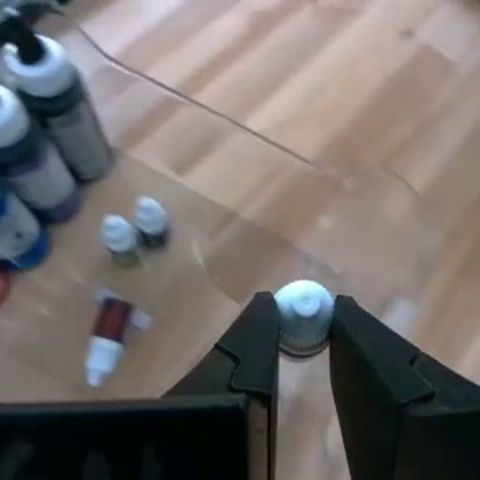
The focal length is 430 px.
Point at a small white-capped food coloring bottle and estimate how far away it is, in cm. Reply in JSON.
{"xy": [304, 318], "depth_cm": 9.5}
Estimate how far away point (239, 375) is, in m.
0.07
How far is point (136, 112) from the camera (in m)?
0.33
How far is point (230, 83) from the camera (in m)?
0.34
